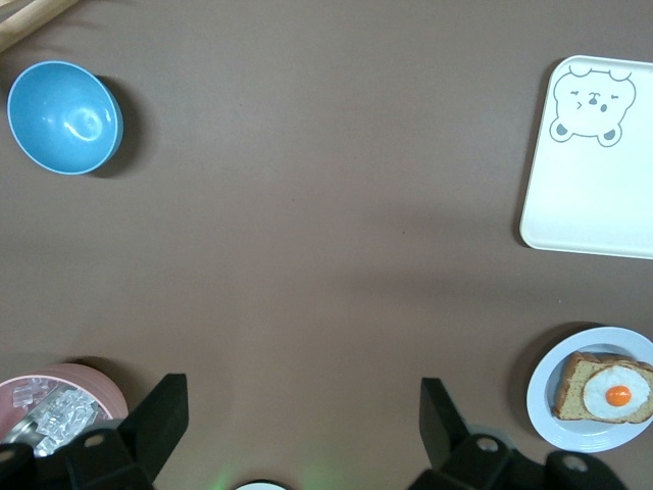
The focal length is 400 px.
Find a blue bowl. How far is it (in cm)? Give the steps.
Location: (64, 114)
Opposite edges: (27, 153), (99, 81)
Apparent size = sqrt((99 - 27)**2 + (153 - 81)**2) = 102 px
True size ~ 13.4 cm
Depth = focal length * true size / apparent size = 400 * 13.4 / 102 = 52.5 cm
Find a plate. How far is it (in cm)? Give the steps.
Location: (588, 204)
Opposite edges: (585, 252), (602, 59)
Apparent size = sqrt((602 - 585)**2 + (252 - 59)**2) = 194 px
True size ~ 27.0 cm
Depth = focal length * true size / apparent size = 400 * 27.0 / 194 = 55.7 cm
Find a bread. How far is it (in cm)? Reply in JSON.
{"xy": [584, 366], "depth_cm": 58.5}
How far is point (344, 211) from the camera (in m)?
0.57
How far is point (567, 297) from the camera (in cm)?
61.1
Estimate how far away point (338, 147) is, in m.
0.55
